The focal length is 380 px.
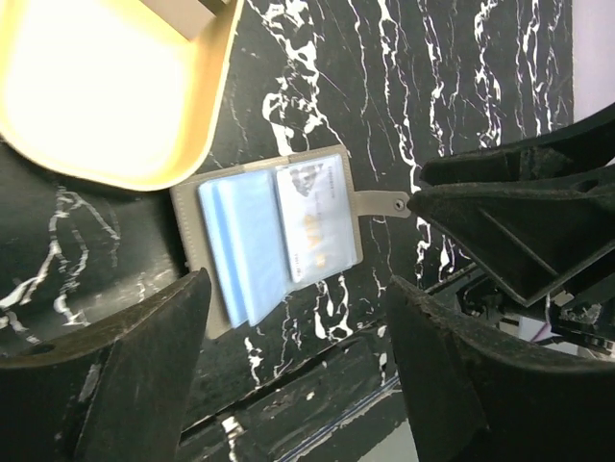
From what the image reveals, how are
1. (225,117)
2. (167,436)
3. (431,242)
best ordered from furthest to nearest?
1. (431,242)
2. (225,117)
3. (167,436)

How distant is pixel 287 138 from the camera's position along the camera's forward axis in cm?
28.5

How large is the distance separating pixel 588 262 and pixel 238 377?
23.0cm

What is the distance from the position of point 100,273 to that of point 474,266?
400 mm

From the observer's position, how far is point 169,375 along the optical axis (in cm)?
10.7

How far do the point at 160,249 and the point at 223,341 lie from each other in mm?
81

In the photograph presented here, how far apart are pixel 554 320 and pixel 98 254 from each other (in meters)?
0.456

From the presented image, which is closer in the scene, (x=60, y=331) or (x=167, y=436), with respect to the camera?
(x=167, y=436)

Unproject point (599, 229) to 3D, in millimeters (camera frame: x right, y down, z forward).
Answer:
(134, -2, 166)

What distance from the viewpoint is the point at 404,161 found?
36.2 cm

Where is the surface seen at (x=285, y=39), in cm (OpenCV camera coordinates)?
(-1.1, -14.3, 27.7)

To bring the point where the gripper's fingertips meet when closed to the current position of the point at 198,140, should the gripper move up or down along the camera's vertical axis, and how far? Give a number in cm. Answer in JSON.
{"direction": "up", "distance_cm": 7.2}

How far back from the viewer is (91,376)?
0.067 metres

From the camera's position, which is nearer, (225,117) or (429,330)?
(429,330)

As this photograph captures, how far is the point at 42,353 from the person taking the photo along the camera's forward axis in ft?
0.227

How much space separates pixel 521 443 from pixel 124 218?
222 millimetres

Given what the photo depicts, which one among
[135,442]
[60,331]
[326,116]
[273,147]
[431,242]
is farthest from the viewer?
[431,242]

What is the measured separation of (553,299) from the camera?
1.389 ft

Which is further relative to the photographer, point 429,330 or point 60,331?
point 60,331

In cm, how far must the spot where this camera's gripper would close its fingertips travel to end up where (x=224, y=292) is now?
9.9

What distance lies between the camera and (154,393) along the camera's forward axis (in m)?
0.096

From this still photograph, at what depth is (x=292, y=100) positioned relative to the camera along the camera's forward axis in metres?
0.285

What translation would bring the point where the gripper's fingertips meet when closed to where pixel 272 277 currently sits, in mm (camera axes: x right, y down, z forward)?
(-18, 12, 117)

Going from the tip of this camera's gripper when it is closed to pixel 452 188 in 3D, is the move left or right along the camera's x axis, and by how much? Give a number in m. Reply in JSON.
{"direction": "right", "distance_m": 0.081}

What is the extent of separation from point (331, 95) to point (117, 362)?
274 millimetres

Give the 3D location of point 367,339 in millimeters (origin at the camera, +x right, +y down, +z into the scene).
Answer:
(64, 100, 360)

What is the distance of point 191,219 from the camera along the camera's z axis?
224 millimetres
